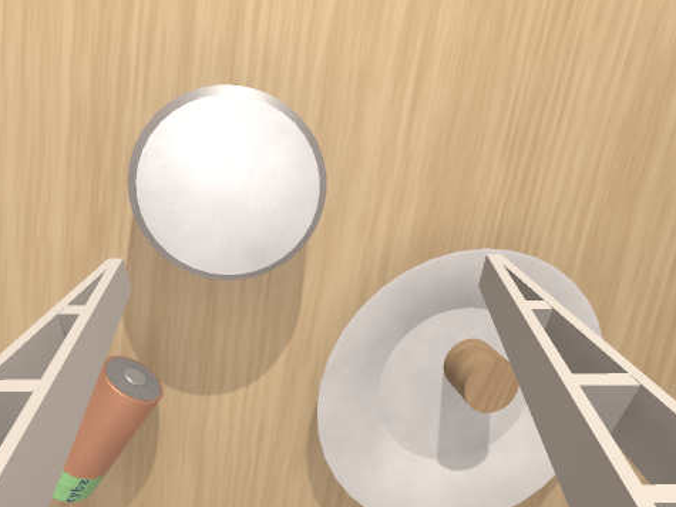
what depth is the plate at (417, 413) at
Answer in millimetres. 290 millimetres
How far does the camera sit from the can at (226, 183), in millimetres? 196 millimetres
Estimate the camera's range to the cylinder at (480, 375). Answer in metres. 0.261 metres
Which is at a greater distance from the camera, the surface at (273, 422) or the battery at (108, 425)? the surface at (273, 422)
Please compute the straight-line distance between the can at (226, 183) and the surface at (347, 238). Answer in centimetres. 8.0 centimetres
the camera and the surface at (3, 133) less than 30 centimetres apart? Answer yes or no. yes
